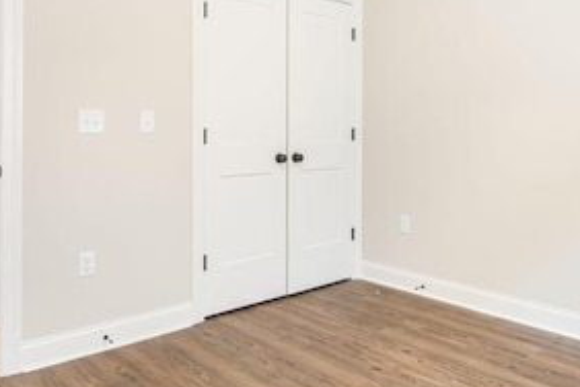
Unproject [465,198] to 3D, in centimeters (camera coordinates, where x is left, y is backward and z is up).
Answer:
(-116, -343, -2)

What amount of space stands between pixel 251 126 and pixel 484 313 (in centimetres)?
188

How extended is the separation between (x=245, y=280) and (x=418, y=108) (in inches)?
64.6

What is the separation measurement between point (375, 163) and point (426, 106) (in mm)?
642

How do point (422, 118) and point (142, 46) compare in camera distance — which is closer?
point (142, 46)

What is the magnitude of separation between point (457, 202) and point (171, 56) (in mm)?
2010

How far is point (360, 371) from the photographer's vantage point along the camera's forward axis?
106 inches

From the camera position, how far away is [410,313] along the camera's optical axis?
135 inches

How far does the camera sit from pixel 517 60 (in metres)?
3.04

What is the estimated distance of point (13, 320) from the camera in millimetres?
2798

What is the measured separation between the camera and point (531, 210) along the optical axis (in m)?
3.07

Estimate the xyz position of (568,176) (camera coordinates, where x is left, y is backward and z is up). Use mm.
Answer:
(-1573, -2875, 102)

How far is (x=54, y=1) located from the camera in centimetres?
272

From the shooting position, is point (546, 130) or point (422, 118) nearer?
point (546, 130)

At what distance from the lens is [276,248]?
375 cm

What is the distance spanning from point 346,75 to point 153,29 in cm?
152

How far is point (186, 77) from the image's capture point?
3.18 metres

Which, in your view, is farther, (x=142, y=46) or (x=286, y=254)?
(x=286, y=254)

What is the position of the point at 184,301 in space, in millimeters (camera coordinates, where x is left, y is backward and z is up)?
(590, -3338, -601)

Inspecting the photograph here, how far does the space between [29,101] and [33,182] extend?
15.3 inches

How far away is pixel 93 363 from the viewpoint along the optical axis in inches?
115
